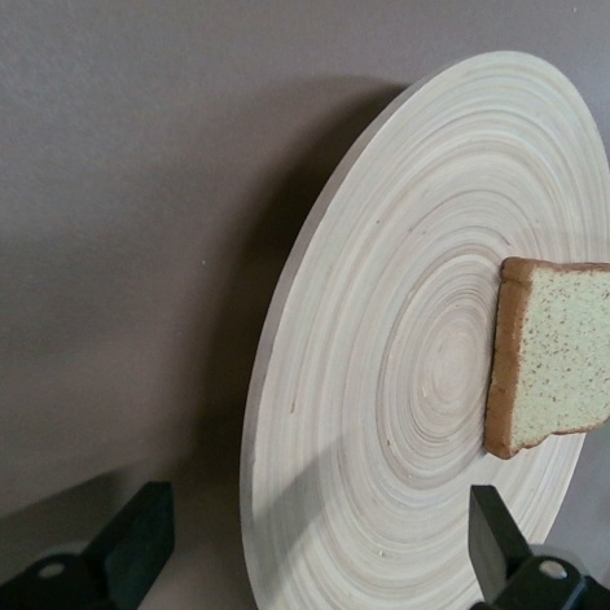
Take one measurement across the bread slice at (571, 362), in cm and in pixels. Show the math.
Real size ≈ 10.6 cm
Endpoints: (564, 433), (582, 264)
Apparent size = sqrt((582 - 564)^2 + (433 - 264)^2) = 170 px
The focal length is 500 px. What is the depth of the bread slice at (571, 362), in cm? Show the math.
Distance from the camera = focal length * real size / apparent size = 500 * 10.6 / 170 = 31.2 cm
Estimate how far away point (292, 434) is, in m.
0.16
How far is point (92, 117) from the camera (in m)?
0.13
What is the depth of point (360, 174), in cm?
15.5
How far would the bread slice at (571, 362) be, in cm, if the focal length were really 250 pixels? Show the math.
Distance from the camera = focal length * real size / apparent size = 250 * 10.6 / 170 = 15.6 cm
